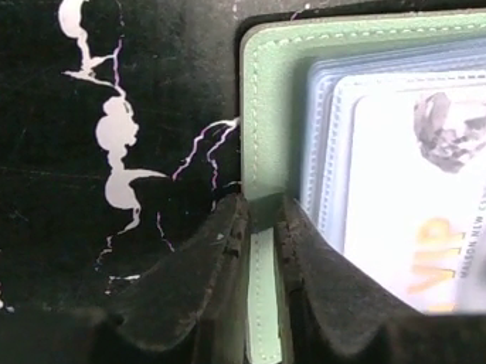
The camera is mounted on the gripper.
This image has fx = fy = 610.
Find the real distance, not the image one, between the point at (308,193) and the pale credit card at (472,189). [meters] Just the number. 0.038
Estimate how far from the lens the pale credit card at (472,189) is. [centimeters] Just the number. 14.1
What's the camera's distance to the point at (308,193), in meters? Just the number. 0.140
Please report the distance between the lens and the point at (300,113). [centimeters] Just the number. 13.6
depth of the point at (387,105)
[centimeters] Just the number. 12.5
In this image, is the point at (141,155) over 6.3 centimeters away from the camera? Yes
